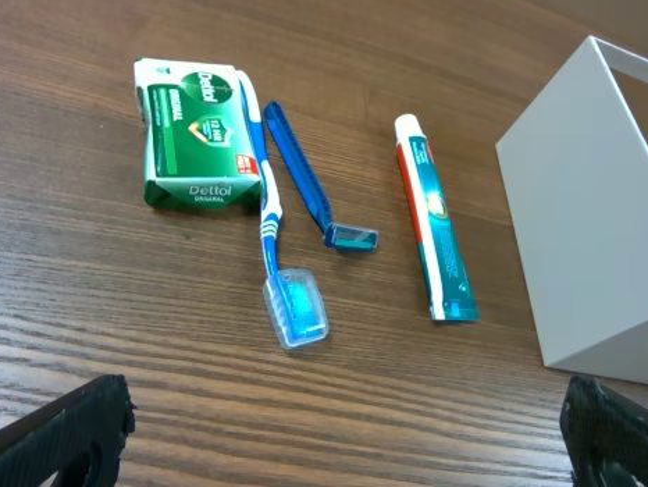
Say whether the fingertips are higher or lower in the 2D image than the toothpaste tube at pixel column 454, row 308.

lower

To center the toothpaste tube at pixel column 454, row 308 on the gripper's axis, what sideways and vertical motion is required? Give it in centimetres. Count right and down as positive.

[5.8, 7.2]

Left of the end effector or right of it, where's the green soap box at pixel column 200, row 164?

left

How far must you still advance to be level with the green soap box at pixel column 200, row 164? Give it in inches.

5.5

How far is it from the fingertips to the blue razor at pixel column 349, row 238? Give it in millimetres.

156

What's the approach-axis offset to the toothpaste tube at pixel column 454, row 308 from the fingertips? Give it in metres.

0.135

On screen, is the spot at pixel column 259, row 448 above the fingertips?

no

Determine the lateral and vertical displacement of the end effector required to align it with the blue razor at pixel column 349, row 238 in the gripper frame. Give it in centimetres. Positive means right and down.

[0.1, 3.7]

